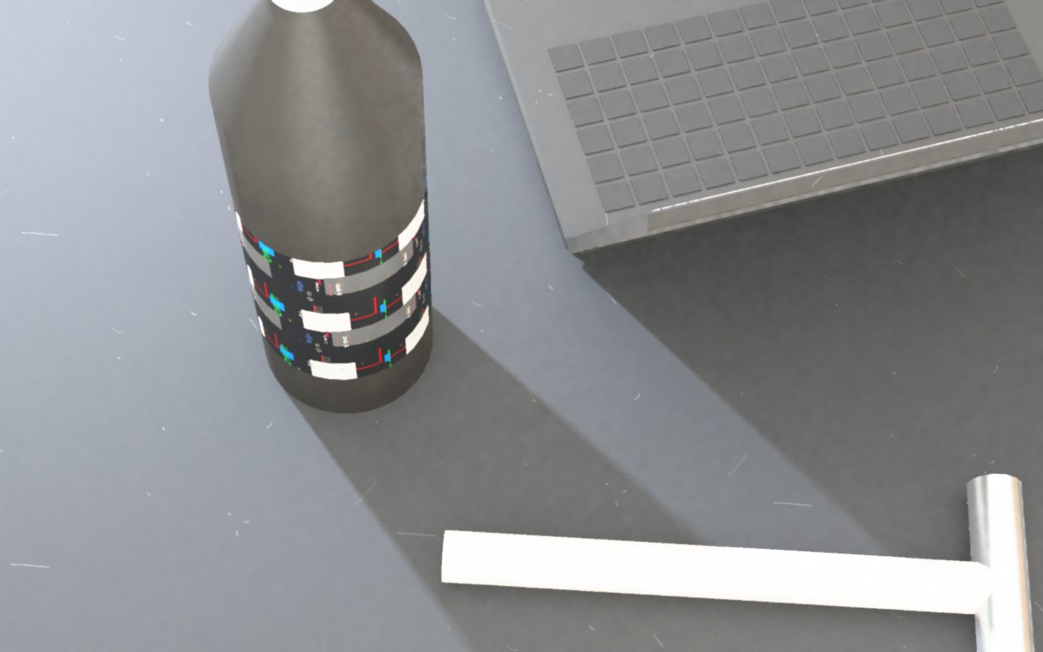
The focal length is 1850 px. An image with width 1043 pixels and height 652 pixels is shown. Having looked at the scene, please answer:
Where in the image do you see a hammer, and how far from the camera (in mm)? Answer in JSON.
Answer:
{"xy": [785, 571], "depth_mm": 884}

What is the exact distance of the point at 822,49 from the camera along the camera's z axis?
104.5 cm

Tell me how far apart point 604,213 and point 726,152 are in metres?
0.08

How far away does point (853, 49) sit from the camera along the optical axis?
41.12 inches

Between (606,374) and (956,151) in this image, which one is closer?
(956,151)

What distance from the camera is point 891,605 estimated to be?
2.914 feet

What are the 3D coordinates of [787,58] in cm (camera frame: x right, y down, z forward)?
(15.0, -15.1, 104.0)

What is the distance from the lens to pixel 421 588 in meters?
0.90

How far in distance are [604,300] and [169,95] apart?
0.27 m

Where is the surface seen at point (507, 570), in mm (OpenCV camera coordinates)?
(-7, 117, 884)

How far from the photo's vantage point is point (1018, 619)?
0.87 m

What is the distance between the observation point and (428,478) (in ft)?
3.05

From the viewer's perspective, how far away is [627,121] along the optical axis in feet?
3.34

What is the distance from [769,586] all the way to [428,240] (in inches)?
9.14

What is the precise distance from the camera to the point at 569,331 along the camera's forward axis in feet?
3.18

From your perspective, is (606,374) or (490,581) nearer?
(490,581)

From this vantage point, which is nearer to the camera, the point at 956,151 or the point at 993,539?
the point at 956,151

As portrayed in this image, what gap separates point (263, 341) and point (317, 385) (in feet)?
0.13
